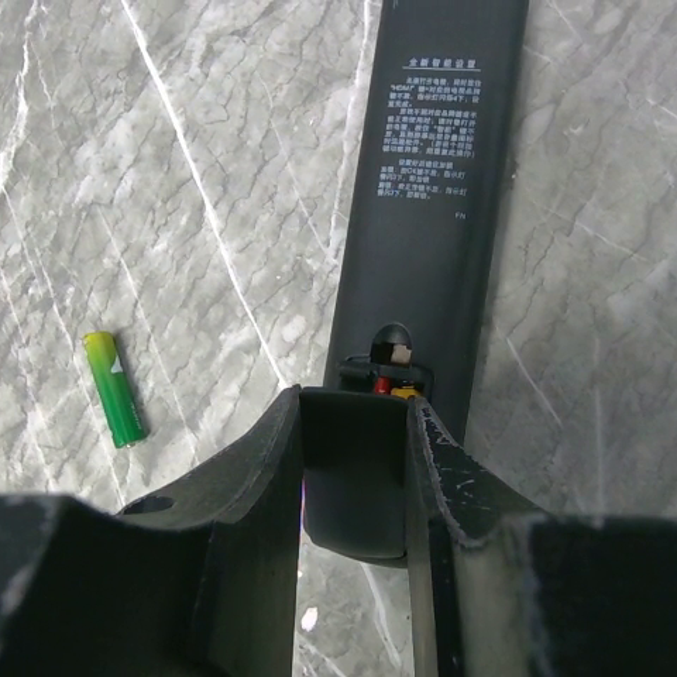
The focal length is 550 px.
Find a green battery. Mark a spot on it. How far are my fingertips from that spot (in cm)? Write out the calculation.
Where the fingertips would meet: pixel (362, 407), depth ≈ 14.9 cm
Green battery: pixel (102, 356), depth ≈ 20.0 cm
Forward = object depth - fingertip depth = 20.0 - 14.9 = 5.1 cm
Right of the fingertips ≈ -9.7 cm
Down from the fingertips ≈ -1.3 cm
Distance = sqrt(forward^2 + right^2 + down^2) = sqrt(5.1^2 + (-9.7)^2 + (-1.3)^2) = 11.0 cm
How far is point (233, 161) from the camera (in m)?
0.20
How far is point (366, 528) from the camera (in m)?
0.15
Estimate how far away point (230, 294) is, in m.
0.20
